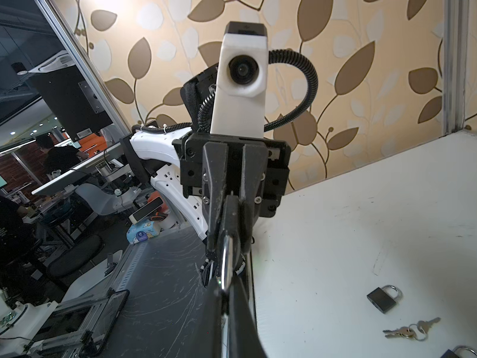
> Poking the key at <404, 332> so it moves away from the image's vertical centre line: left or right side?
left
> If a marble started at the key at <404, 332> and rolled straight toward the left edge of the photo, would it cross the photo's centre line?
yes
